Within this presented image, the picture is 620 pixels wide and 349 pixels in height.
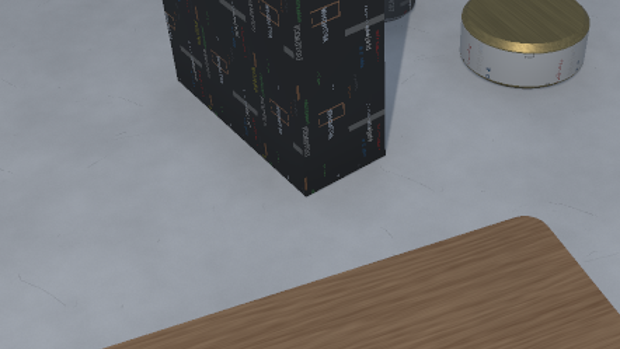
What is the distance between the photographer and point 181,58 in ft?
1.894

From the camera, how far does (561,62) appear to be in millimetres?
559

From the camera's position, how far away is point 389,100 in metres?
0.573

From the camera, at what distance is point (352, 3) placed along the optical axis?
0.449 m

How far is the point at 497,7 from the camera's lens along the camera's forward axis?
1.921 feet

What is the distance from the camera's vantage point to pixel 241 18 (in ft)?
1.561

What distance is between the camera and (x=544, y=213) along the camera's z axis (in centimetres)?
48.6

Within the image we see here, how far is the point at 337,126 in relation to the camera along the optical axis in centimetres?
49.1
